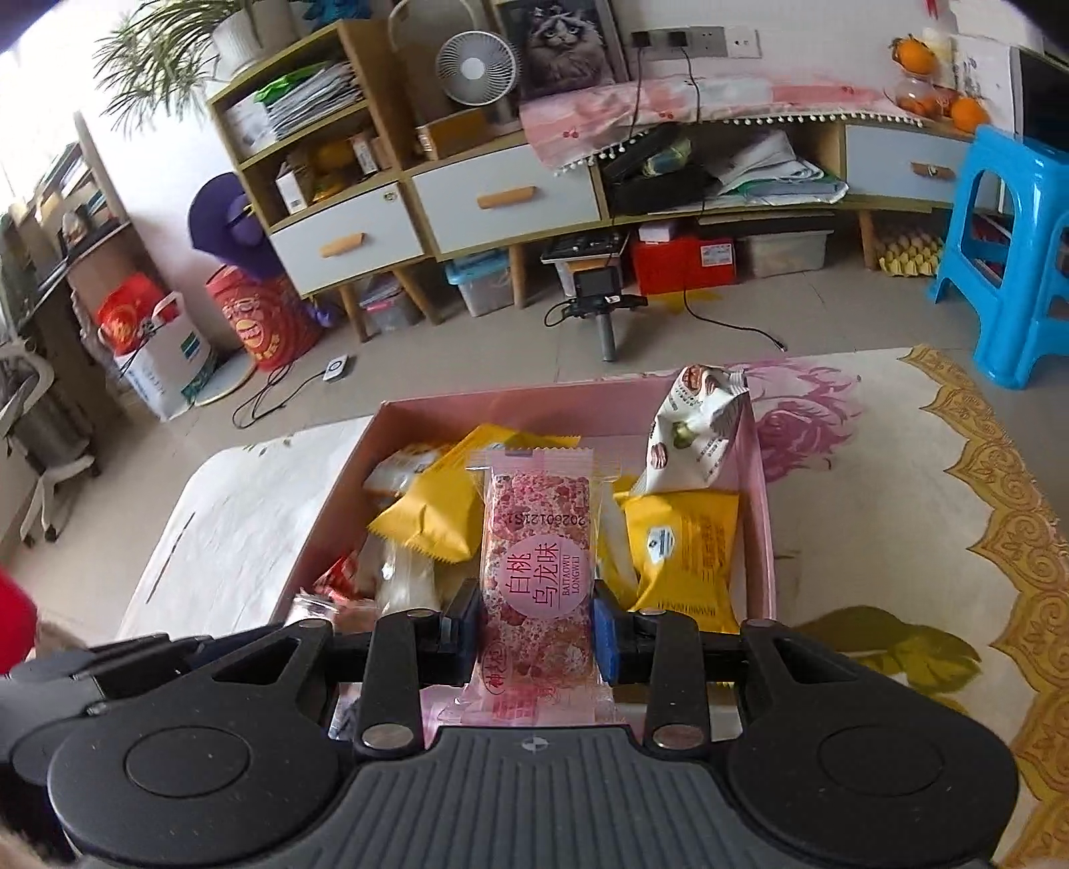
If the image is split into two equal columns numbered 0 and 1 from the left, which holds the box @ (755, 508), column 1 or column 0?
column 1
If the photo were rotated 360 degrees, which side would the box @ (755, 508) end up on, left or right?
right
